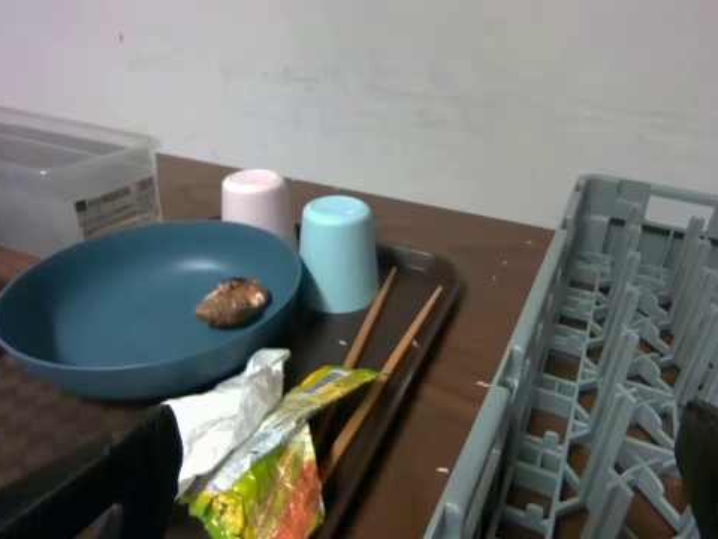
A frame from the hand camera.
Q1. gap between jaw tips and the white tissue?
A1. about 8.3 in

Q2. On which side, left or right, of the fingers is the large dark blue plate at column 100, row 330?
A2. left

Q3. Would the hand remain short of the large dark blue plate following a 4 in forward move along its axis?
A3. yes

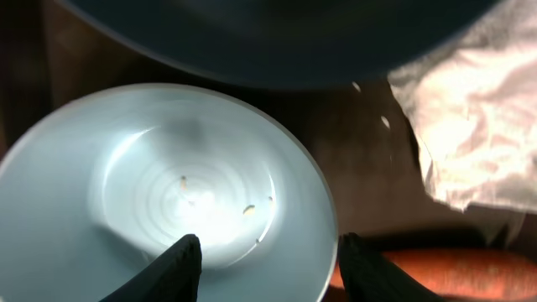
Q4. gap between jaw tips and the bowl at column 157, row 163?
A4. about 2.7 in

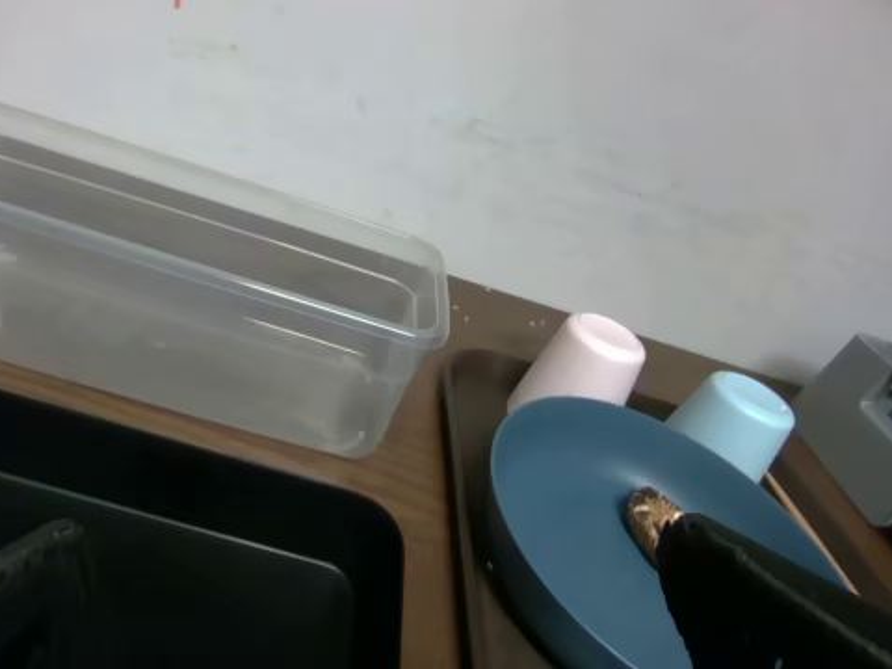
Q5. gap between jaw tips and the dark blue plate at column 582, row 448?
A5. about 12.7 in

